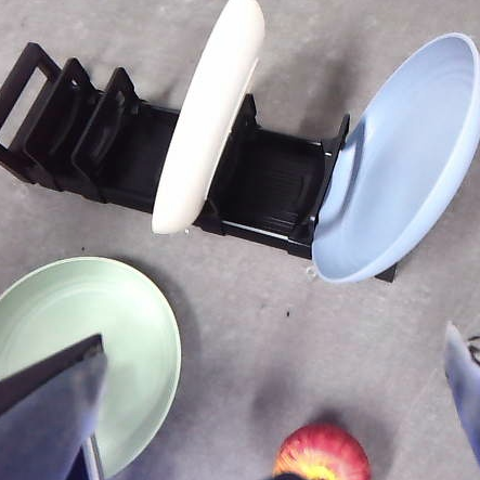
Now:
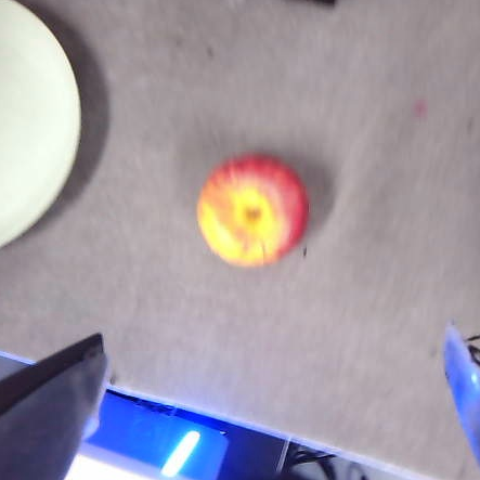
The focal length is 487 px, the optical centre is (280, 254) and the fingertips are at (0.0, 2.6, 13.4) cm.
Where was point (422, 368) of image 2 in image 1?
out of view
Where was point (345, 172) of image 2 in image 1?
[402, 431]
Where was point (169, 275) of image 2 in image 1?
out of view
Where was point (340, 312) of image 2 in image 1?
out of view
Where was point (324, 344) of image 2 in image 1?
out of view
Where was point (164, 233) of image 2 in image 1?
[238, 476]
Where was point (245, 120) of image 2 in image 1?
[314, 374]
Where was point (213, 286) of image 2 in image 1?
out of view
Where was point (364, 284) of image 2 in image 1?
out of view
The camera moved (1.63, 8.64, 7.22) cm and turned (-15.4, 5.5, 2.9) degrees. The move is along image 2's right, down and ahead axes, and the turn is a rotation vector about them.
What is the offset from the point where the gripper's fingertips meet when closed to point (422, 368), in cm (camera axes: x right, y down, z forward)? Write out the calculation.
In image 1: out of view, so can't triangulate
Depth by eye ≈ 34.1 cm
Right of the camera = (x - centre x) * depth / focal length = (422 - 280) * 34.1 / 487 = 9.9 cm
Down from the camera = (y - centre y) * depth / focal length = (368 - 254) * 34.1 / 487 = 8.0 cm
From the fingertips = (right, down, depth) - fingertips = (9.9, 8.0, 34.1) - (0.0, 2.6, 13.4) = (9.9, 5.4, 20.7) cm
Between the fingers? no
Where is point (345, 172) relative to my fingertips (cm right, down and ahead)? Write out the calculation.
In image 1: (402, 431)
Lens distortion: small
Without the rotation = (402, 431) rotated by (15.4, -5.5, -2.9) degrees = (353, 286)
Disparity in y = 286 - 172 = 114 px
Pixels from centre = 286 - 254 = 32 px
Depth = (focal length * move down - pixels from centre * move ahead) / disparity = (487 * 8.64 - 32 * 7.22) / 114 = (4207.68 - 231.04) / 114 = 3976.64 / 114 = 34.9 cm
Right of the camera = (x - centre x) * depth / focal length = (345 - 280) * 34.9 / 487 = 4.7 cm
Down from the camera = (y - centre y) * depth / focal length = (172 - 254) * 34.9 / 487 = -5.9 cm
From the fingertips = (right, down, depth) - fingertips = (4.7, -5.9, 34.9) - (0.0, 2.6, 13.4) = (4.7, -8.5, 21.5) cm
Between the fingers? no
